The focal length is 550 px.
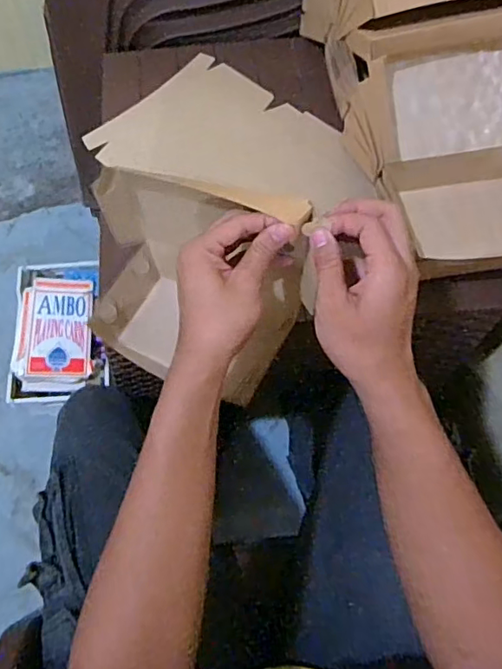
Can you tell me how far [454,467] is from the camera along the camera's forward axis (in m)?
0.44

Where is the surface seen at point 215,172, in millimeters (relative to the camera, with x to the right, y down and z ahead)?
(-48, -207, 666)

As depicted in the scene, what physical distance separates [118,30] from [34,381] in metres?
0.68

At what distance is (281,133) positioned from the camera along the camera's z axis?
69.7cm

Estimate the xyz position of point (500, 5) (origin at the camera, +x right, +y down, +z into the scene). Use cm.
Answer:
(27.7, -37.5, 61.3)

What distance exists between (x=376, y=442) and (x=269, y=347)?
13.2 cm

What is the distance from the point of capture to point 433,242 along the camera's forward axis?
2.068 feet

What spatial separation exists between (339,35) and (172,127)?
0.24m

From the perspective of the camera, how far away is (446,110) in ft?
1.95

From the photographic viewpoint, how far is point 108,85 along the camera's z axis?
2.375 ft

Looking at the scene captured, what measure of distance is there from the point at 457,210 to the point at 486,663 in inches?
16.27

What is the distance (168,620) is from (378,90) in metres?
0.52

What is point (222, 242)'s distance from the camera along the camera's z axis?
0.43 meters

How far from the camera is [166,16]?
73.2 cm

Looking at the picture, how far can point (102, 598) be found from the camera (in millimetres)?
400

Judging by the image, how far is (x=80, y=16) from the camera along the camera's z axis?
73.7 centimetres

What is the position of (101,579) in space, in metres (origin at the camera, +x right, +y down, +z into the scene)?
(-0.108, 0.164, 0.406)

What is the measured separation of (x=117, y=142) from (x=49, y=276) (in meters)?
0.57
